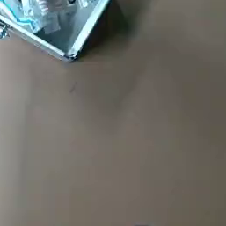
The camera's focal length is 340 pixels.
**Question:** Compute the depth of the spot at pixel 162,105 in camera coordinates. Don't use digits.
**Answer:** Sixty-six centimetres.

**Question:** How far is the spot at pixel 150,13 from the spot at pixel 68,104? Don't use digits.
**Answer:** Twenty-three centimetres.

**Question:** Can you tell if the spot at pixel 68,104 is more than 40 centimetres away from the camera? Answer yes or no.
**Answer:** Yes.

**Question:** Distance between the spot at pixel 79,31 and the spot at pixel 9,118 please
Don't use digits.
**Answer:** Twenty-one centimetres.

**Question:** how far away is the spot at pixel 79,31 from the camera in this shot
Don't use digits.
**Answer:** Sixty-two centimetres.

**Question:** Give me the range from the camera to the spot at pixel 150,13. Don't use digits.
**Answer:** Sixty-four centimetres.

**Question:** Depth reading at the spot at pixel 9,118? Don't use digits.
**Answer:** Sixty-one centimetres.

